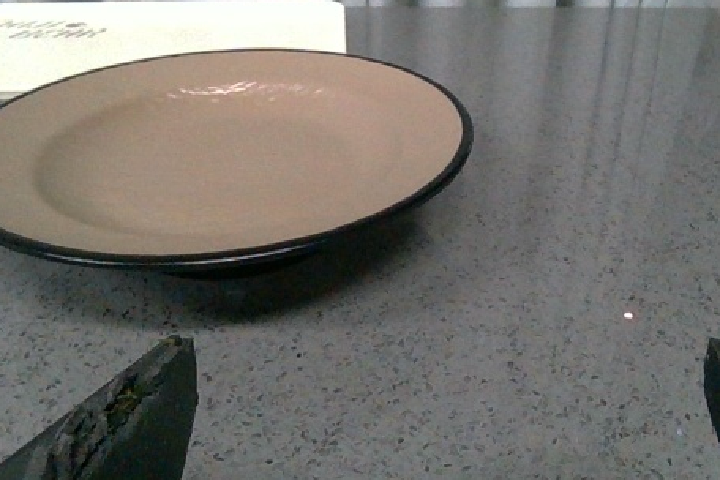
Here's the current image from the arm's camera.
### Could you work out how far sideways the hand needs to shift to line up with the plate @ x=221, y=160?
About 9 cm left.

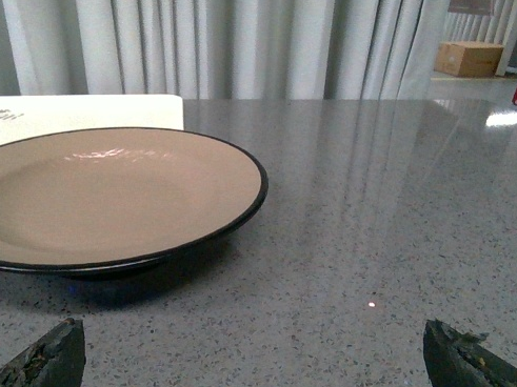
### Could you work out how far sideways the hand needs to shift to line up with the plate @ x=99, y=201?
About 9 cm left.

